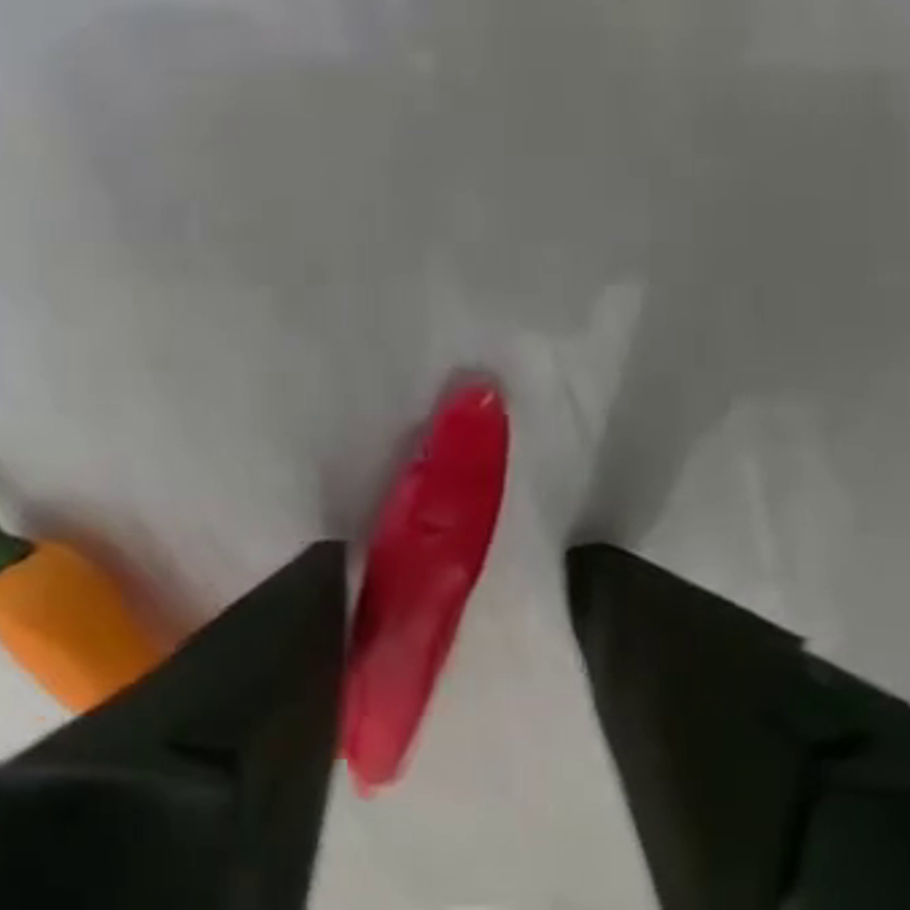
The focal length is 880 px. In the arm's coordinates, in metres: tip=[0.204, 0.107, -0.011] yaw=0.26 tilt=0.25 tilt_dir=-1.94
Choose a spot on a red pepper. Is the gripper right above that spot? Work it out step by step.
Red pepper: at (432, 580)
Going straight down, the gripper lands at: (478, 587)
Error right in the image ≈ -0.005 m
Error up in the image ≈ 0.010 m
Image right, in the arm's axes = (cos(yaw), sin(yaw)) = (cos(0.26), sin(0.26)) = (0.966, 0.257)
Image up, in the arm's axes = (-sin(yaw), cos(yaw)) = (-0.257, 0.966)
Move = error right · image right + error up · image up = -0.005 · (0.966, 0.257) + 0.010 · (-0.257, 0.966) = (-0.007, 0.008) m
Target = tip + move = (0.204, 0.107) + (-0.007, 0.008) = (0.197, 0.115) m
Distance to move = √((-0.007)² + 0.008²) = 0.011 m
Lined up (within 0.02 m)? 0.011 < 0.02, so yes
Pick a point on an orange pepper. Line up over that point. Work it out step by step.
Orange pepper: at (55, 617)
Going straight down, the gripper lands at: (478, 587)
Error right in the image ≈ -0.051 m
Error up in the image ≈ -0.001 m
Image right, in the arm's axes = (cos(yaw), sin(yaw)) = (cos(0.26), sin(0.26)) = (0.966, 0.257)
Image up, in the arm's axes = (-sin(yaw), cos(yaw)) = (-0.257, 0.966)
Move = error right · image right + error up · image up = -0.051 · (0.966, 0.257) + (-0.001) · (-0.257, 0.966) = (-0.049, -0.014) m
Target = tip + move = (0.204, 0.107) + (-0.049, -0.014) = (0.155, 0.093) m
Distance to move = √((-0.049)² + (-0.014)²) = 0.051 m
Already lined up (within 0.02 m)? 0.051 ≥ 0.02, so no
